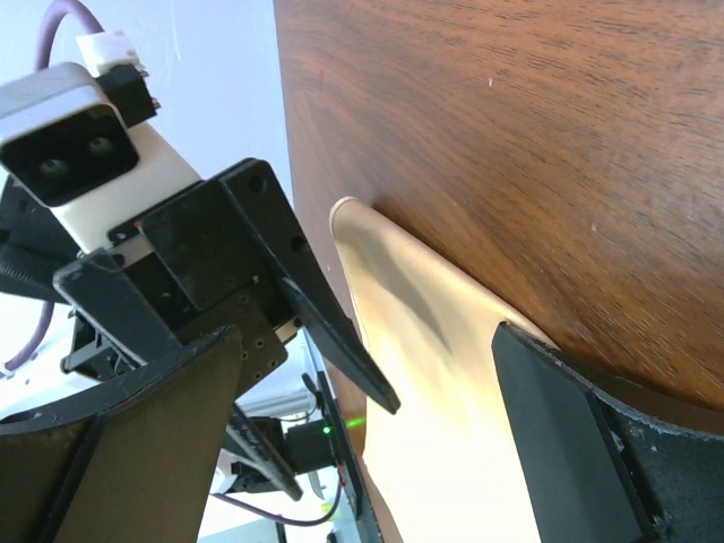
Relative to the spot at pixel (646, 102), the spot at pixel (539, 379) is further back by 2.7 centimeters.
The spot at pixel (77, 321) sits 30.9 centimeters from the camera.
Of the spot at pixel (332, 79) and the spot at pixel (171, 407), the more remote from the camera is the spot at pixel (332, 79).
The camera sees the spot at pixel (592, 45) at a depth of 9.7 centimeters.
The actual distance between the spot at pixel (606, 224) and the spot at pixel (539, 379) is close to 4.2 centimeters.
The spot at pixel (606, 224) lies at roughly 10.2 centimeters from the camera.
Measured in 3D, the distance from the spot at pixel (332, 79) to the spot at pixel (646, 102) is 26.7 centimeters.
